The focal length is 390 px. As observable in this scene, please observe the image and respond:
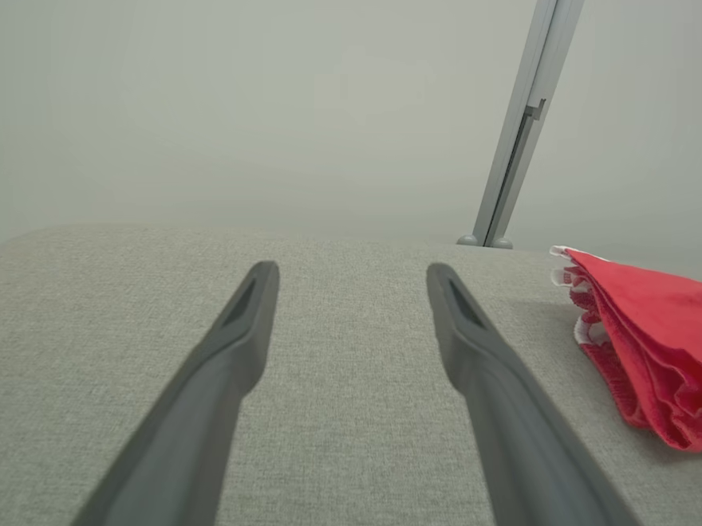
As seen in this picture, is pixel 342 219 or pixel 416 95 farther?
pixel 342 219

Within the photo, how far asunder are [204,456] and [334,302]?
0.260 metres

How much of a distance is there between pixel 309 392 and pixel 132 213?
647mm

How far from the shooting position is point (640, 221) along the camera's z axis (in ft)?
2.386

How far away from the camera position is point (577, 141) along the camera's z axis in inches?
25.61

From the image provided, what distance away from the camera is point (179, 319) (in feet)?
0.964

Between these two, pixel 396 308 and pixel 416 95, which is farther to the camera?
pixel 416 95

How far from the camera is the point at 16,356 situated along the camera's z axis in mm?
255

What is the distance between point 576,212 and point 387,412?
0.665 meters

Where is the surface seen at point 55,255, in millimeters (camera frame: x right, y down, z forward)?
(-280, -7, 373)

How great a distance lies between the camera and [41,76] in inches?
24.42

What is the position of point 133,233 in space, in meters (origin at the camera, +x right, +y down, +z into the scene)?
(-0.232, -0.031, 0.422)

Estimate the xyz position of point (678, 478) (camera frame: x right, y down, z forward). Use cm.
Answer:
(18.4, 12.2, 21.0)

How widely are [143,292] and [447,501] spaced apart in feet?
0.879

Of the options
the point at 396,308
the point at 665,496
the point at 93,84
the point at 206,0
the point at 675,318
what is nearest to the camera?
the point at 665,496

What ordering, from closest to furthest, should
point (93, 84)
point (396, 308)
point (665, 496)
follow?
point (665, 496) → point (396, 308) → point (93, 84)

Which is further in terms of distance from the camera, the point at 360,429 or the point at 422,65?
the point at 422,65

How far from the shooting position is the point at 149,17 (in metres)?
0.572

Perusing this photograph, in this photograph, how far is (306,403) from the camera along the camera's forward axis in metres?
0.238

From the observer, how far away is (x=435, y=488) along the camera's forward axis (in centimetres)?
20.0

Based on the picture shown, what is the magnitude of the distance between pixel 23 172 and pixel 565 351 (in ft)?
2.957

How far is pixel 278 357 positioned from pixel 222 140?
1.692ft

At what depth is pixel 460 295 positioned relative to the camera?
0.090 metres
